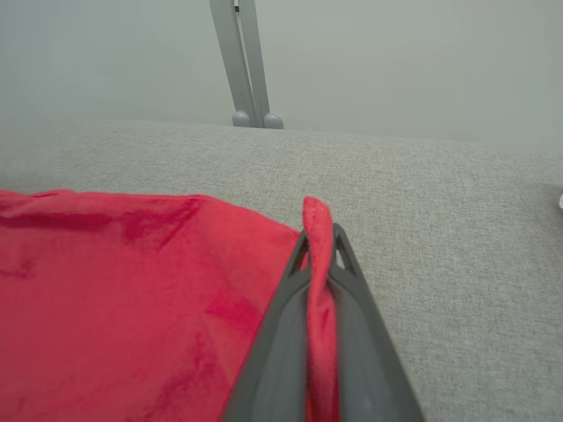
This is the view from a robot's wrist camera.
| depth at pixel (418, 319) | 14.4cm |
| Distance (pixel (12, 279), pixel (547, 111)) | 70.1cm |
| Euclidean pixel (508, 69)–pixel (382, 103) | 20.6cm |
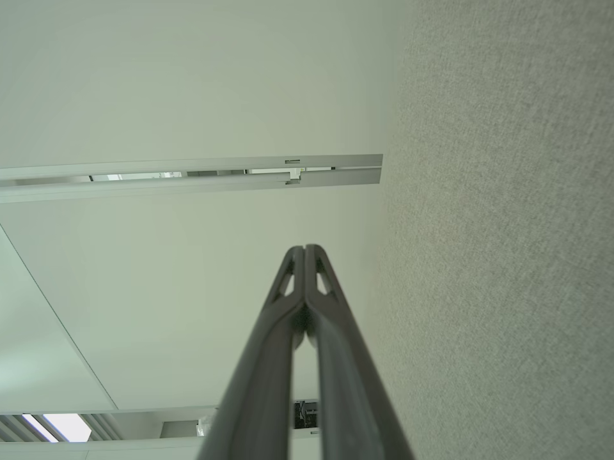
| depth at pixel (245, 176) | 76.6cm |
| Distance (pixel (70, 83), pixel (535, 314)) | 84.2cm |
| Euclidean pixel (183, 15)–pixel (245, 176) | 34.5cm |
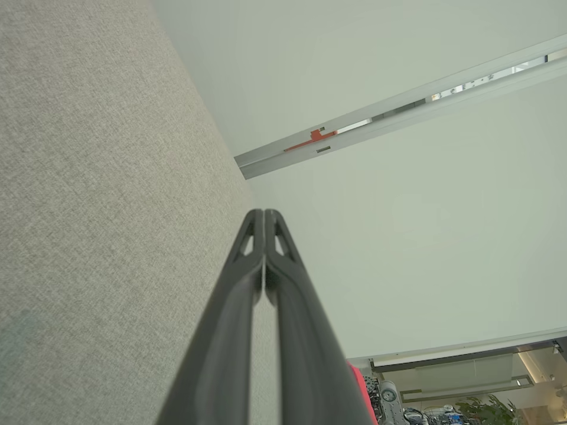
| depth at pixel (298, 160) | 77.1cm |
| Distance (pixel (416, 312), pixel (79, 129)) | 116.1cm |
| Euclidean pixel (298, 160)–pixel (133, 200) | 59.8cm |
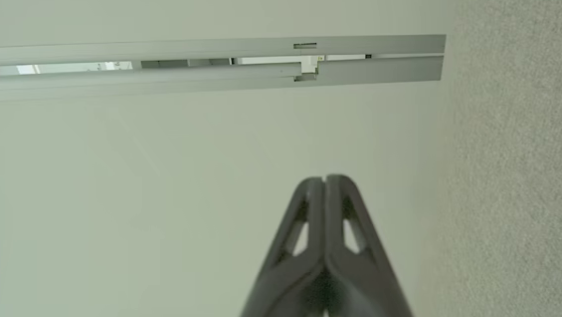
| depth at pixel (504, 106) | 28.5cm |
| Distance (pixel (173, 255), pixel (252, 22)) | 50.5cm |
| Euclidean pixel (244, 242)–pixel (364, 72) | 41.5cm |
